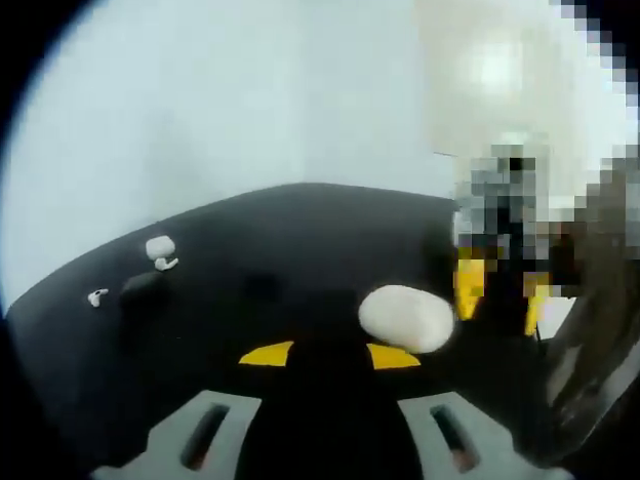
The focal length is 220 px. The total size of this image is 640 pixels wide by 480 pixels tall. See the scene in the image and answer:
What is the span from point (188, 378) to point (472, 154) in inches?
31.66

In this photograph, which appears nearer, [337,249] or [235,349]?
[235,349]

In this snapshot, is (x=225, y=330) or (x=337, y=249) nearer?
(x=225, y=330)

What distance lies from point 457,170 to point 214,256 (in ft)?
2.343

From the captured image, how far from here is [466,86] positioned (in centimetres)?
44.2

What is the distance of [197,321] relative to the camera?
0.469 feet

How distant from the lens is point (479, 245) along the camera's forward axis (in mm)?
131

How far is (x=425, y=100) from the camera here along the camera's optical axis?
54.1 centimetres

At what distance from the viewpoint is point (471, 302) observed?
0.368 feet

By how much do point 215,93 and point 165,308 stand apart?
1.995ft

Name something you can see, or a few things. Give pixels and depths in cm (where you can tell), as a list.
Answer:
- small white case [160, 246]: 24.0 cm
- white oval charging case [405, 318]
- black table [261, 229]: 33.9 cm
- white earphone [95, 297]

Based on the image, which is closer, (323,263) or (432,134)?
(323,263)

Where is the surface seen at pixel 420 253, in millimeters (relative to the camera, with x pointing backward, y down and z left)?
(-245, 17, -122)

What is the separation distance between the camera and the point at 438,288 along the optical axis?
0.576ft

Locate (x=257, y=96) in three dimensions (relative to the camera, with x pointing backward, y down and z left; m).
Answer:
(-0.599, -0.484, 0.215)

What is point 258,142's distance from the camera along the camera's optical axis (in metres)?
0.675

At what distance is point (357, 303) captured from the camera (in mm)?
167

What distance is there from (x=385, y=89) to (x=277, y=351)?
795 millimetres
